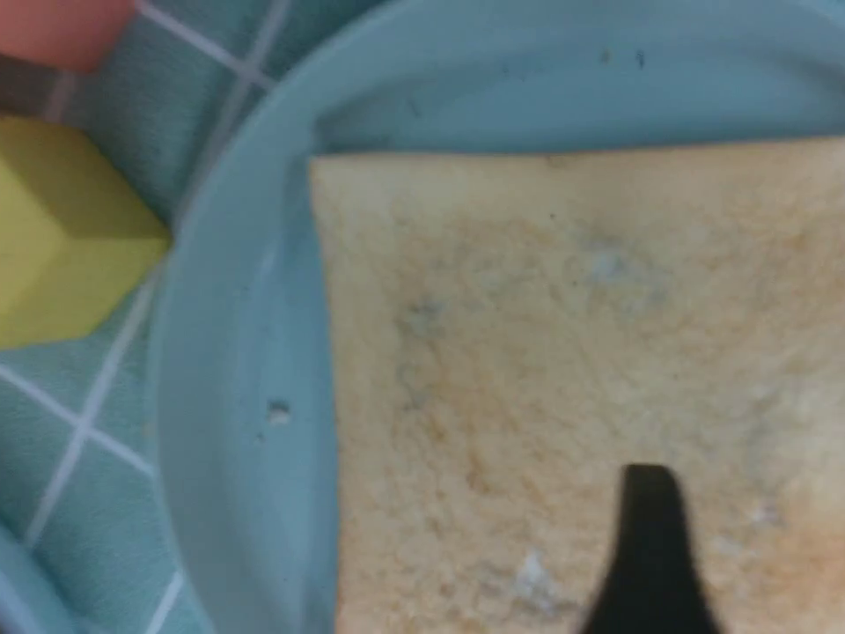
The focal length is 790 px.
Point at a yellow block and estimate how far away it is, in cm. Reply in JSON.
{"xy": [37, 238], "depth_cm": 16.0}
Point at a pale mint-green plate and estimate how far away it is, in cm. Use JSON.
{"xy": [239, 352], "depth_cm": 18.8}
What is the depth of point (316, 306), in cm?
18.6
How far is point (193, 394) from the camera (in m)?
0.185
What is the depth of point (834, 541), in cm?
15.7
